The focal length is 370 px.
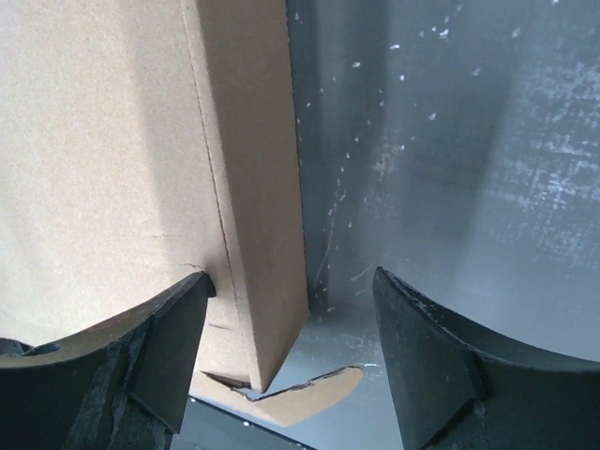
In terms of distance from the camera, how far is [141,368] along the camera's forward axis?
85 millimetres

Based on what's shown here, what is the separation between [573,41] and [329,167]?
9.7cm

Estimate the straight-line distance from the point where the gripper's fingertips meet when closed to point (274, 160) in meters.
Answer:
0.048

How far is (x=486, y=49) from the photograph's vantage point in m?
0.126

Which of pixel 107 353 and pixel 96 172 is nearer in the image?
pixel 107 353

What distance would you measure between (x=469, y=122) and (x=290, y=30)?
0.080 m

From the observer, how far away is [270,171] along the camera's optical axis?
0.484 feet

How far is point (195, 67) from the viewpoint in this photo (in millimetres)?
106

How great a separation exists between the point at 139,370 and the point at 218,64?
0.087m

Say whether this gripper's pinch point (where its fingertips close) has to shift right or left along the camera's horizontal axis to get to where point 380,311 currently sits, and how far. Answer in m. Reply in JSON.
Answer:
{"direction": "right", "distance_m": 0.034}

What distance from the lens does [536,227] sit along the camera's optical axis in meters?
0.146

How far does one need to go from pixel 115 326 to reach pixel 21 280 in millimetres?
166

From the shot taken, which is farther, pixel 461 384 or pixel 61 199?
pixel 61 199

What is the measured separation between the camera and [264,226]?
5.83 inches

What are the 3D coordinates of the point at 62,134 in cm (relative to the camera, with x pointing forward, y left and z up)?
(14.0, 9.1, 3.6)

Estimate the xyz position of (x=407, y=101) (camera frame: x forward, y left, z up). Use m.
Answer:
(0.144, -0.042, 0.050)

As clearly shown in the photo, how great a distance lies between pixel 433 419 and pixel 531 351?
0.095 feet

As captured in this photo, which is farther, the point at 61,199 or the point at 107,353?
the point at 61,199

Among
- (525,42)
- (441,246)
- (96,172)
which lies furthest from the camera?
(441,246)

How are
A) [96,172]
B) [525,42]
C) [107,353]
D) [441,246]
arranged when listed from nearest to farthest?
[107,353], [525,42], [96,172], [441,246]

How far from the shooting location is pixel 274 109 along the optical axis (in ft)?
0.477

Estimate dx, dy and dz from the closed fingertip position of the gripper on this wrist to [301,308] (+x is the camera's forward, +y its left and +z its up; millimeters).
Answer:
(52, -5, -24)

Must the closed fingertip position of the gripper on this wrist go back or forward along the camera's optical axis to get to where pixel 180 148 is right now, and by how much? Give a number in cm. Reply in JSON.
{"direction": "back", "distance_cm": 2.9}

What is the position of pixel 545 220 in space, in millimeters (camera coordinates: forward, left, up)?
(144, -97, 3)

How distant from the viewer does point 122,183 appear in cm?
13.8

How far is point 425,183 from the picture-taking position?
0.156m

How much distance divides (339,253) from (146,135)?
107mm
